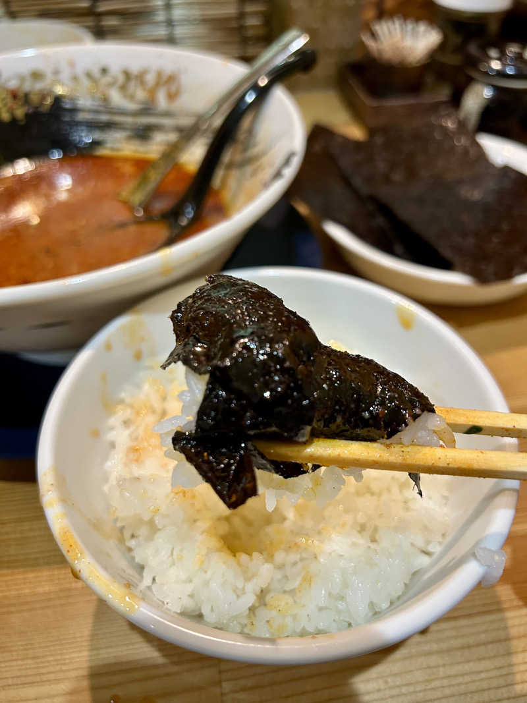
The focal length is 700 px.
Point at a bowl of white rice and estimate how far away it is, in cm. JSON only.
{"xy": [286, 532], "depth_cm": 18.1}
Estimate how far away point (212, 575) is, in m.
0.17
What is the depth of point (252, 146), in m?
0.26
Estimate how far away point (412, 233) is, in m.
0.25
